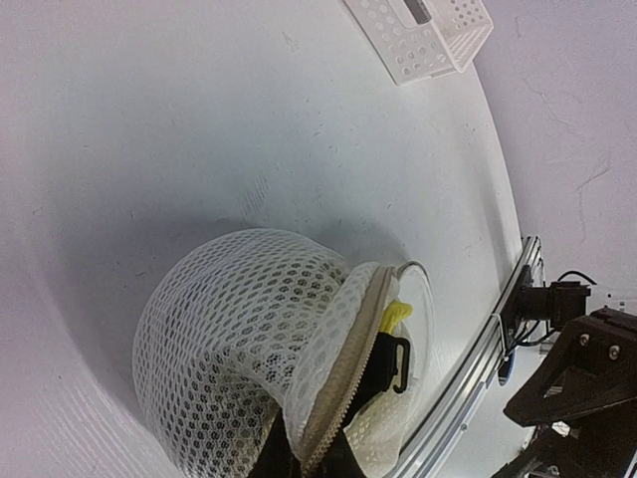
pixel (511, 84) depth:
54.7cm
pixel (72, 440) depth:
13.8cm
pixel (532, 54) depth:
49.2cm
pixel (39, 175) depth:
14.5cm
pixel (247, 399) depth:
11.6cm
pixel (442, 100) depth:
43.4cm
